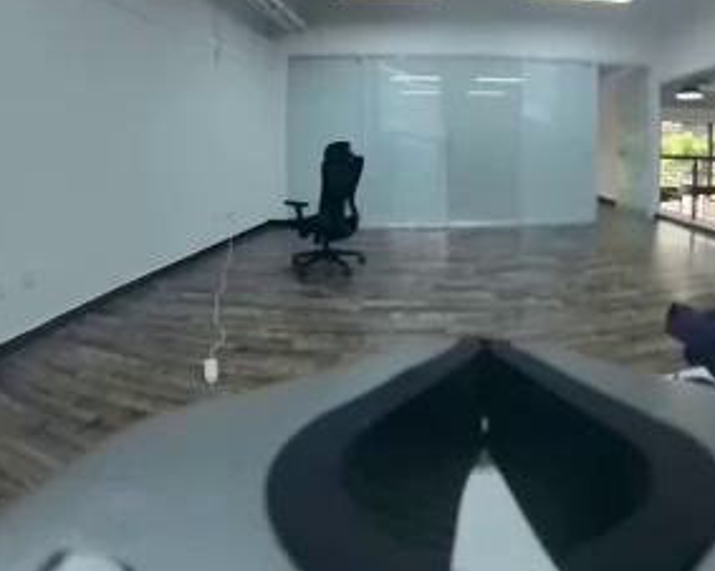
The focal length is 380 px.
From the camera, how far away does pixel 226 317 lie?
257.1 centimetres

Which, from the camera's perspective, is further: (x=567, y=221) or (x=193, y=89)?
(x=567, y=221)

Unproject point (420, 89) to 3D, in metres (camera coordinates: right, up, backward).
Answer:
(0.677, 2.311, -4.114)

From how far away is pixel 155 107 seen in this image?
9.053ft

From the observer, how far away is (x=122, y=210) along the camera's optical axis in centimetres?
270.8

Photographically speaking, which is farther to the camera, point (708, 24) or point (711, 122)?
point (711, 122)

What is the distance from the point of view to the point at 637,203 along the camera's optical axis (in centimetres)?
427.4

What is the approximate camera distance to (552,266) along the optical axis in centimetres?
295.9

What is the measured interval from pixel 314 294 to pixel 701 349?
2.686 metres

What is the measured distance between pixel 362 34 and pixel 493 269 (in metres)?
3.256

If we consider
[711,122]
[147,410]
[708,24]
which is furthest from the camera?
[711,122]

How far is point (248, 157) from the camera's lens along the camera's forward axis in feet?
13.694

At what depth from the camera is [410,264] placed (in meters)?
3.369

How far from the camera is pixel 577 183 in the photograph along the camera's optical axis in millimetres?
4141

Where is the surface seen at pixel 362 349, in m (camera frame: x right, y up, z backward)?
(0.022, -0.340, -2.124)

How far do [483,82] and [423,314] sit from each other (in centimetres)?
317.6

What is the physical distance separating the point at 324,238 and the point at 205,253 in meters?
1.342

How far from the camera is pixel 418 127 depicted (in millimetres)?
4268

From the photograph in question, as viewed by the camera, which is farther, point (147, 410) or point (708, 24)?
point (708, 24)

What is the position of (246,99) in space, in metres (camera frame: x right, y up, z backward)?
(-1.300, 1.919, -3.908)

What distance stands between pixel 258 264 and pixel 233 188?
1.036 meters

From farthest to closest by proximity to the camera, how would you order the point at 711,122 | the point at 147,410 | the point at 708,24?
the point at 711,122 > the point at 708,24 > the point at 147,410

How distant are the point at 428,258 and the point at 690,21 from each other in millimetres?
4204
